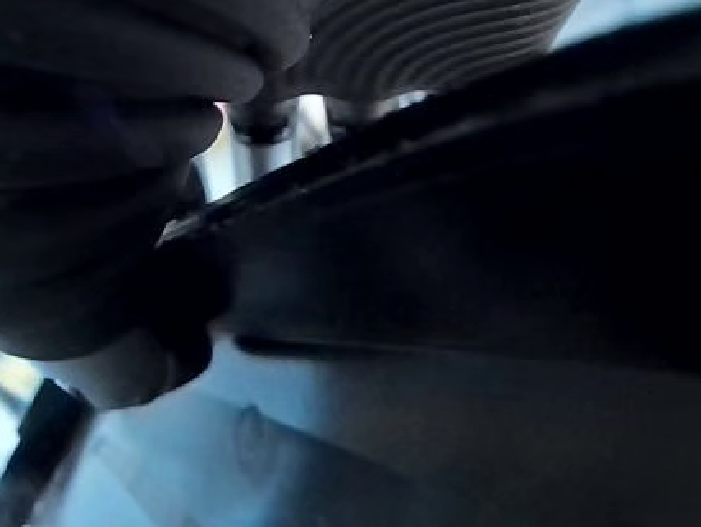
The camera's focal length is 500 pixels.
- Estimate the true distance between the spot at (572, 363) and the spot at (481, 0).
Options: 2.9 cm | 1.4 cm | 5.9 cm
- 5.9 cm
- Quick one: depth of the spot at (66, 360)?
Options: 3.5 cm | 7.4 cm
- 7.4 cm
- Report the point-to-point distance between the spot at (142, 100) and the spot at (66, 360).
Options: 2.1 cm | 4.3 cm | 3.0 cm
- 4.3 cm
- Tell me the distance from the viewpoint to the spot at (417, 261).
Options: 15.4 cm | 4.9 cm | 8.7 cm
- 8.7 cm
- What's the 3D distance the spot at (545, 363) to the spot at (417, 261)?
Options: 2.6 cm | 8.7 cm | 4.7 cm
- 2.6 cm
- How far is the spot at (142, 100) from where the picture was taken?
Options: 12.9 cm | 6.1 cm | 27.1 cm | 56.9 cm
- 6.1 cm
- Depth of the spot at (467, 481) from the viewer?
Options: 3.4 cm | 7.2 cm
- 7.2 cm
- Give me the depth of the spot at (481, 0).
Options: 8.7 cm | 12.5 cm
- 8.7 cm
